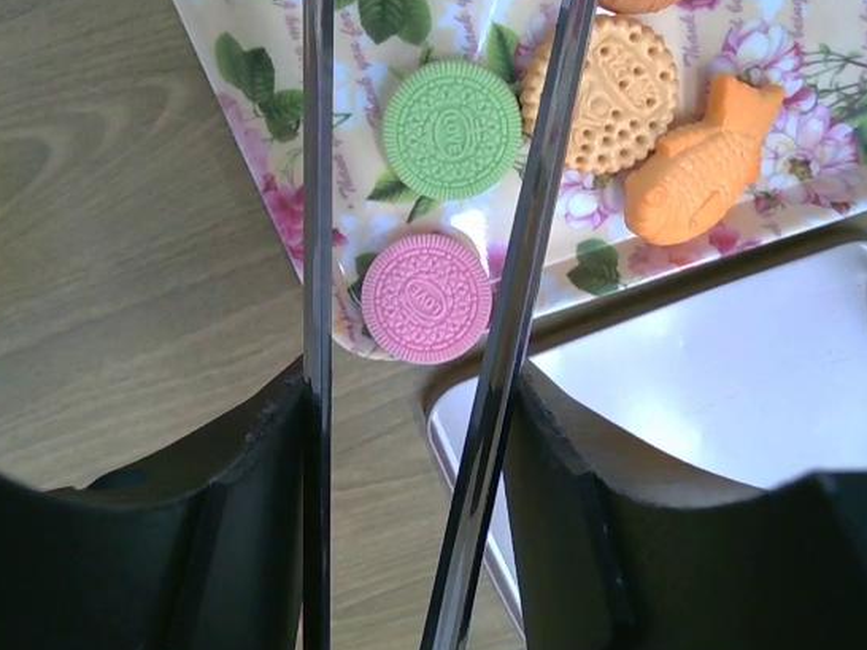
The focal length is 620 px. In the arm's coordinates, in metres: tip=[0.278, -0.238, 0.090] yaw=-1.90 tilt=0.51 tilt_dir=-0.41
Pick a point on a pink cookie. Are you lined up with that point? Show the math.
Pink cookie: pixel (424, 293)
Where the gripper would land: (404, 271)
Gap right in the picture: about 0.006 m
Gap up in the picture: about -0.006 m
Picture right, in the arm's axes = (cos(yaw), sin(yaw)) = (cos(-1.90), sin(-1.90)) = (-0.323, -0.946)
Picture up, in the arm's axes = (-sin(yaw), cos(yaw)) = (0.946, -0.323)
Move = gap right * picture right + gap up * picture up = 0.006 * (-0.323, -0.946) + (-0.006) * (0.946, -0.323) = (-0.008, -0.004) m
Goal = tip + move = (0.278, -0.238) + (-0.008, -0.004) = (0.270, -0.242) m
Distance to move = sqrt((-0.008)^2 + (-0.004)^2) = 0.009 m
Lined up (within 0.02 m)? 0.009 < 0.02, so yes
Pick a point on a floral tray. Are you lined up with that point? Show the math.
Floral tray: pixel (805, 2)
Where the gripper would land: (404, 271)
Gap right in the picture: about 0.127 m
Gap up in the picture: about 0.083 m
Picture right, in the arm's axes = (cos(yaw), sin(yaw)) = (cos(-1.90), sin(-1.90)) = (-0.323, -0.946)
Picture up, in the arm's axes = (-sin(yaw), cos(yaw)) = (0.946, -0.323)
Move = gap right * picture right + gap up * picture up = 0.127 * (-0.323, -0.946) + 0.083 * (0.946, -0.323) = (0.037, -0.147) m
Goal = tip + move = (0.278, -0.238) + (0.037, -0.147) = (0.315, -0.385) m
Distance to move = sqrt(0.037^2 + (-0.147)^2) = 0.152 m
Lined up (within 0.02 m)? 0.152 >= 0.02, so no
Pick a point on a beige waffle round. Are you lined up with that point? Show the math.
Beige waffle round: pixel (626, 102)
Where the gripper would land: (404, 271)
Gap right in the picture: about 0.069 m
Gap up in the picture: about 0.055 m
Picture right, in the arm's axes = (cos(yaw), sin(yaw)) = (cos(-1.90), sin(-1.90)) = (-0.323, -0.946)
Picture up, in the arm's axes = (-sin(yaw), cos(yaw)) = (0.946, -0.323)
Move = gap right * picture right + gap up * picture up = 0.069 * (-0.323, -0.946) + 0.055 * (0.946, -0.323) = (0.030, -0.083) m
Goal = tip + move = (0.278, -0.238) + (0.030, -0.083) = (0.308, -0.321) m
Distance to move = sqrt(0.030^2 + (-0.083)^2) = 0.088 m
Lined up (within 0.02 m)? 0.088 >= 0.02, so no
